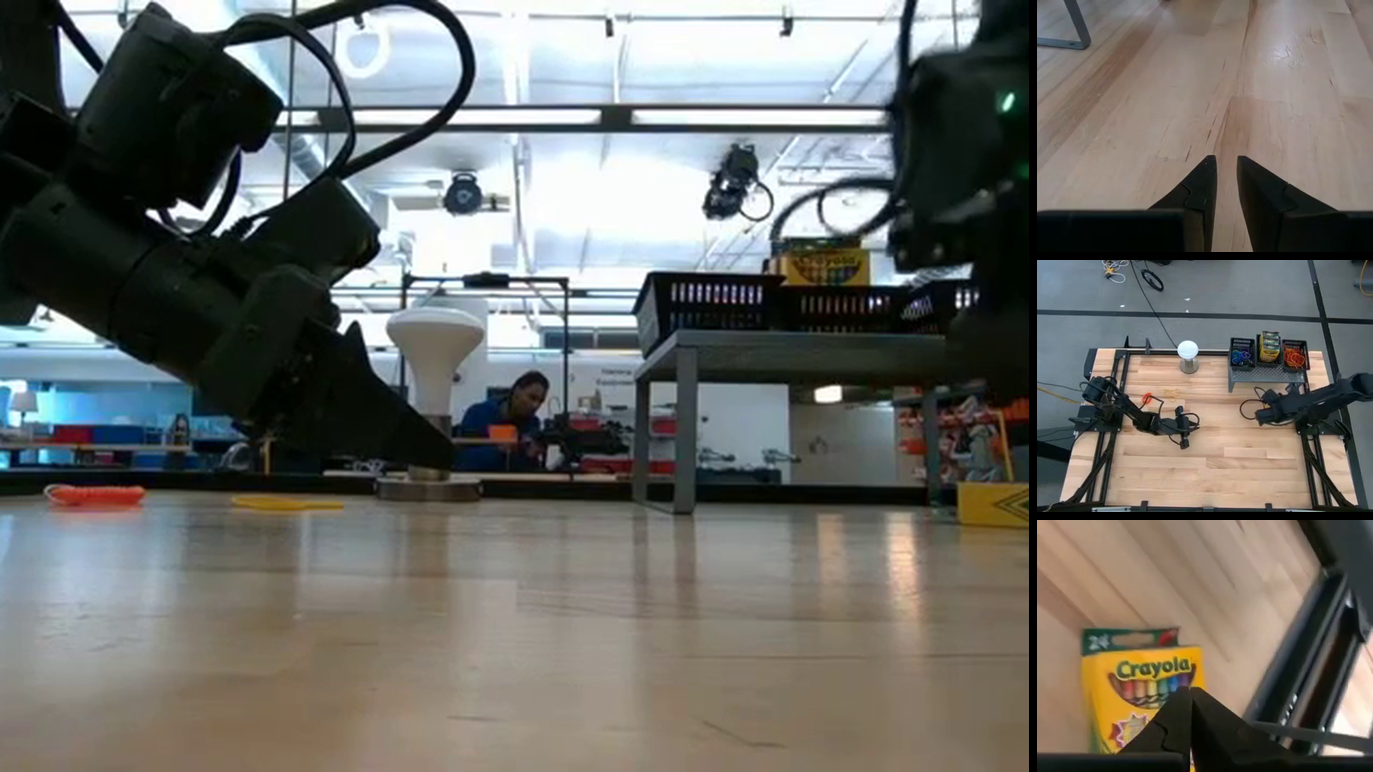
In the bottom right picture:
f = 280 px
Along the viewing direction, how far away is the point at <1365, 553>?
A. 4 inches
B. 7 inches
A
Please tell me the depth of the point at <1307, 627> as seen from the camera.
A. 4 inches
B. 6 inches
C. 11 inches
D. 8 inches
C
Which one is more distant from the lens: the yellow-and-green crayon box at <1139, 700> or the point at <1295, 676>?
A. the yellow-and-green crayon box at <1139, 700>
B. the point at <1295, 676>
B
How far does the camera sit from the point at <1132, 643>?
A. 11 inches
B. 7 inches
B
